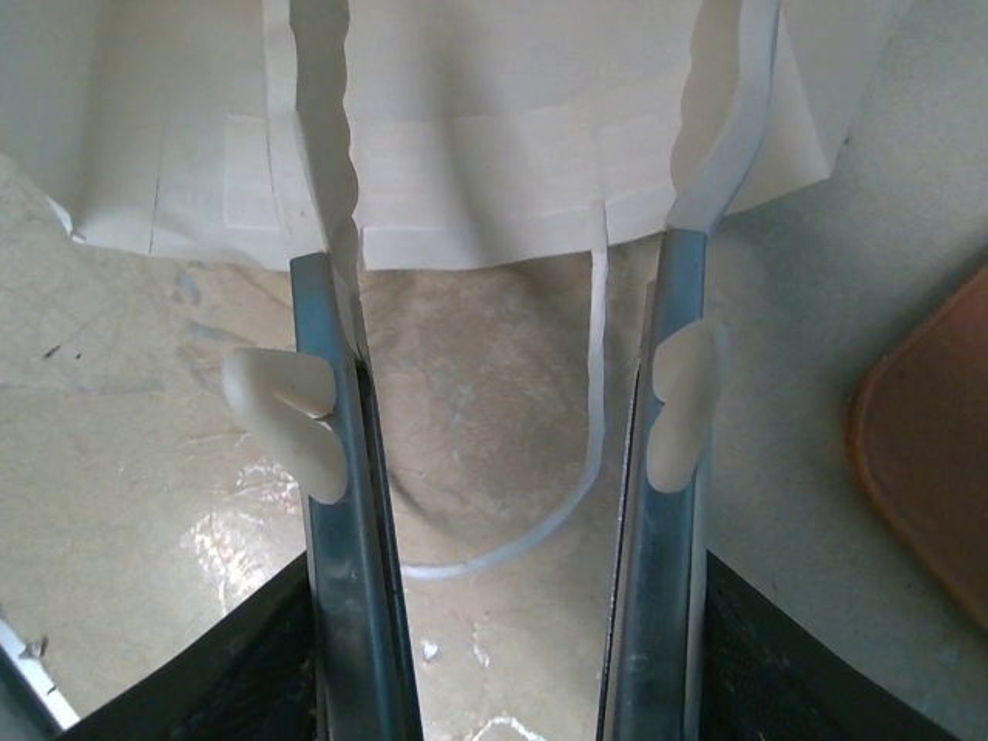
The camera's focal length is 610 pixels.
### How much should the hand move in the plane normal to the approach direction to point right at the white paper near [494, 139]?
Left by 0.3 cm / up by 4.6 cm

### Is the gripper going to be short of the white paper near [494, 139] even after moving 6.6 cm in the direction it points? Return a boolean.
True

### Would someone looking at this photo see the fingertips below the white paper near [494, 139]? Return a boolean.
True

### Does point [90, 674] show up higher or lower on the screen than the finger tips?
Lower

